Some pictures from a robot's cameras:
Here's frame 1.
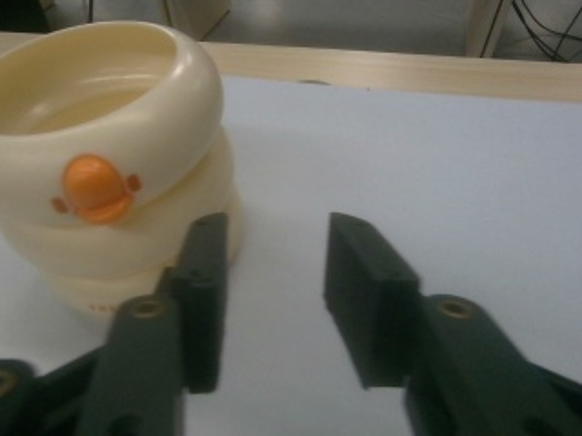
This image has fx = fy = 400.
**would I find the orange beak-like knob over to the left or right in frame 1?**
left

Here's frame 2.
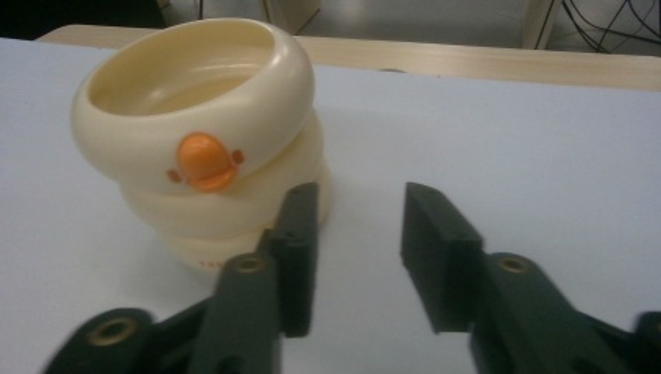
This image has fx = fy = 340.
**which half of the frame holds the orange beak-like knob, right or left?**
left

